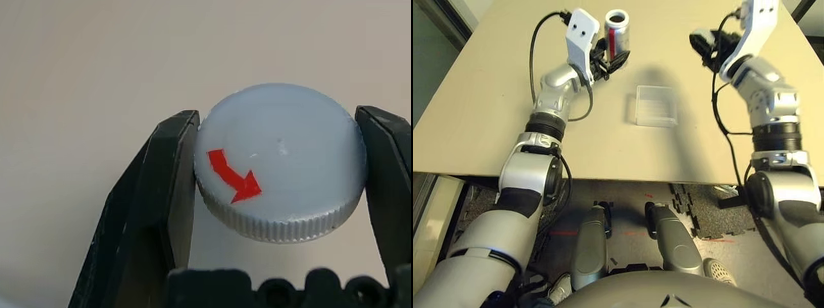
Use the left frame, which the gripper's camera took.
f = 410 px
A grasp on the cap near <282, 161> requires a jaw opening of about 5 centimetres.
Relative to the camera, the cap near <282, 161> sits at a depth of 11 centimetres.
